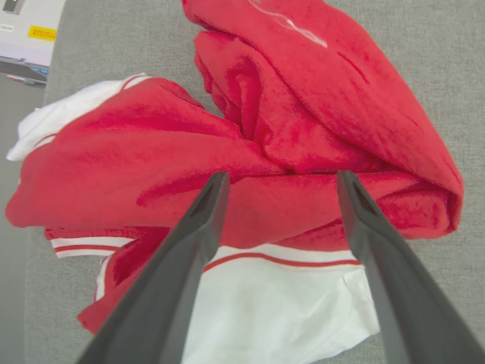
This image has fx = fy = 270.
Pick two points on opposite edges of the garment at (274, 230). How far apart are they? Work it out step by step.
True size ≈ 20.2 cm
Endpoints: (135, 85), (373, 333)
Apparent size = √((373 - 135)² + (333 - 85)²) = 344 px
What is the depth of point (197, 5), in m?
0.139
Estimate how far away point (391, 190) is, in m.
0.140
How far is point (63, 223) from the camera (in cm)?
13.5
